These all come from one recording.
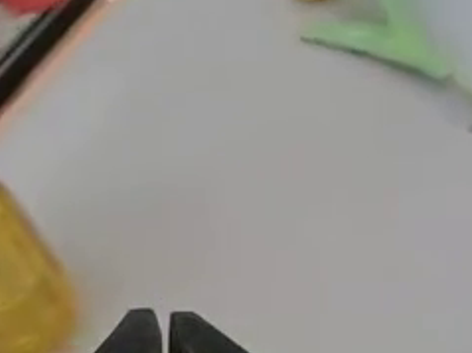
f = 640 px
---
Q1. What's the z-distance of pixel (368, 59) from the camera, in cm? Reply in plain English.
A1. The camera sees pixel (368, 59) at a depth of 43.5 centimeters.

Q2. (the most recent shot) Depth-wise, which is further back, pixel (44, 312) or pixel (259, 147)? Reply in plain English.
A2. Of the pair pixel (44, 312) and pixel (259, 147), the one farther out is pixel (259, 147).

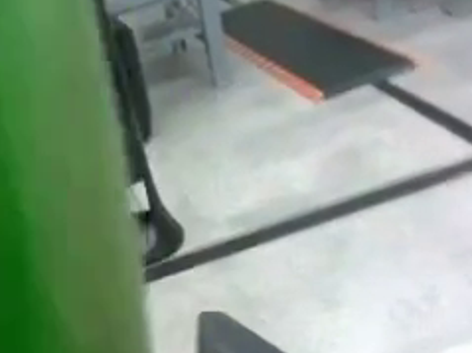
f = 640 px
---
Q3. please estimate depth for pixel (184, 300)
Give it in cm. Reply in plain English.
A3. From the viewpoint of this photo, pixel (184, 300) is 180.8 centimeters away.

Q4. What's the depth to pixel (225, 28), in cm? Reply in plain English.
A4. From the lens, pixel (225, 28) is about 374.2 centimeters away.

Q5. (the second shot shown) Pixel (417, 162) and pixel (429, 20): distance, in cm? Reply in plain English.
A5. The 3D distance between pixel (417, 162) and pixel (429, 20) comes to 127.6 centimeters.

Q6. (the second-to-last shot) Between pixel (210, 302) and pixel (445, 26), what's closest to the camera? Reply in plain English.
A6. Comparing pixel (210, 302) and pixel (445, 26), the smaller distance from the camera belongs to pixel (210, 302).

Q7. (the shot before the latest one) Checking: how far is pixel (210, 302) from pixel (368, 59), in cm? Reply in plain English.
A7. Measured point to point, pixel (210, 302) and pixel (368, 59) are 20.1 centimeters apart.

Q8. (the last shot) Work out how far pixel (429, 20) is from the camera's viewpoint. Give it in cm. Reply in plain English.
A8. Pixel (429, 20) appears at a camera distance of 328.7 centimeters.

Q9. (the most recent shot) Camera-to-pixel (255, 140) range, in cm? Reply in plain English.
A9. The range from the camera to pixel (255, 140) is 256.1 centimeters.

